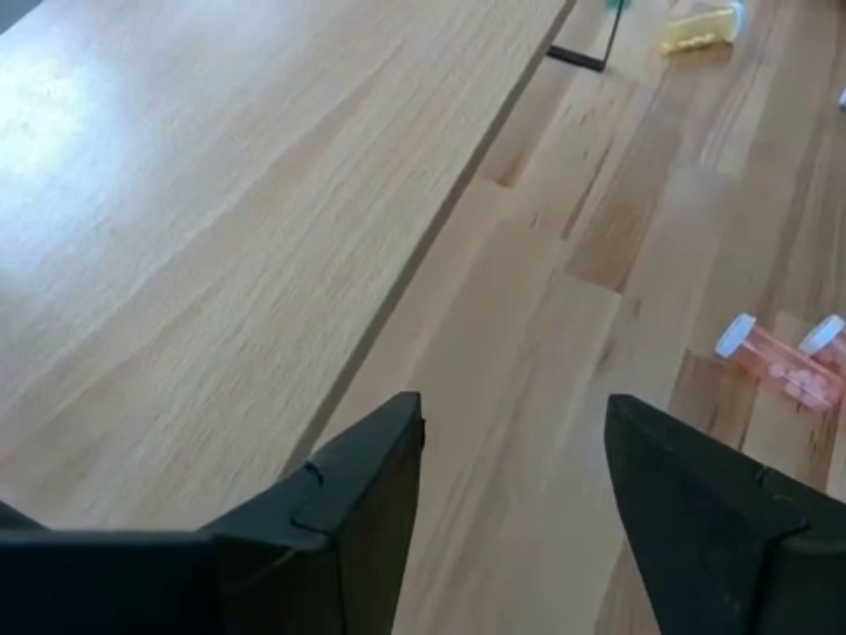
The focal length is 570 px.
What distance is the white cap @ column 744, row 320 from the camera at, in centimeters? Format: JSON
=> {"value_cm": 31.2}
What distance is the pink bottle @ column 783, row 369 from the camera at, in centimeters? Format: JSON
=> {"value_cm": 31.8}
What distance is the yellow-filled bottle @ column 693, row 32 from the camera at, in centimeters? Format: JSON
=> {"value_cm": 43.1}
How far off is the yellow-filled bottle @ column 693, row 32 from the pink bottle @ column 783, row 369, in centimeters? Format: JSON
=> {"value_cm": 27.2}
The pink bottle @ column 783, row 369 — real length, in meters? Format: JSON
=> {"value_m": 0.072}
